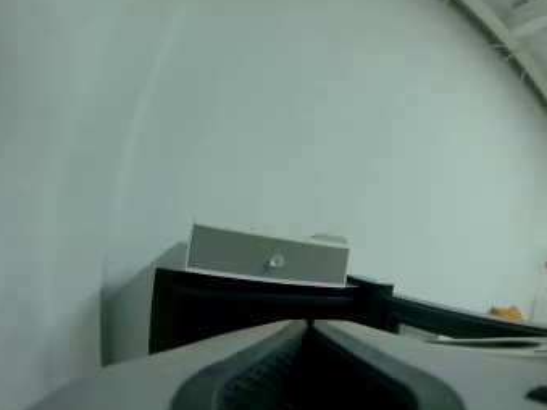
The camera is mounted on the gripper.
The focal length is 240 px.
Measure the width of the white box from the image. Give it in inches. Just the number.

2.3

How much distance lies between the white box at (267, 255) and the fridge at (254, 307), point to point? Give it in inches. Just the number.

3.3

